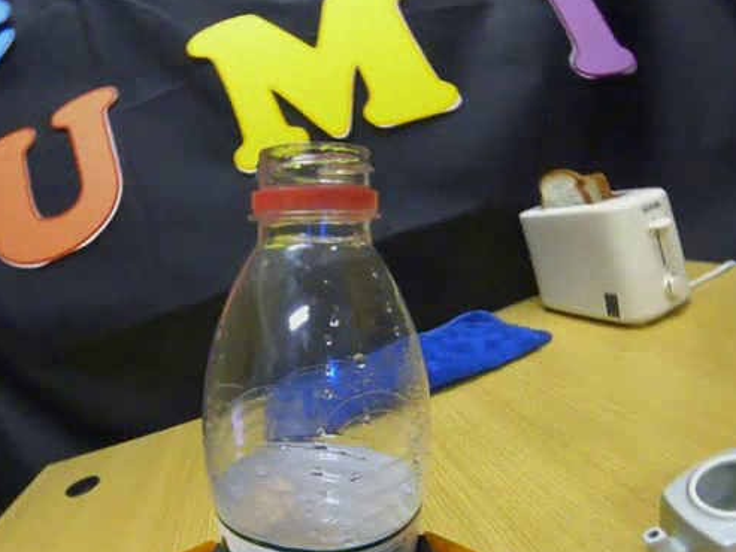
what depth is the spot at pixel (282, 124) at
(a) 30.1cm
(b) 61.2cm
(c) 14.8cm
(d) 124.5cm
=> (b)
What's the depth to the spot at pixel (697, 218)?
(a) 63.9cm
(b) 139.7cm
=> (a)
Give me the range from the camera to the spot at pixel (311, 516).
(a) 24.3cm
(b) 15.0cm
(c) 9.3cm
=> (c)
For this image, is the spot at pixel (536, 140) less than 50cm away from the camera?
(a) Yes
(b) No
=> (b)
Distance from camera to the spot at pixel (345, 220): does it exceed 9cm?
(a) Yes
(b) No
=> (a)
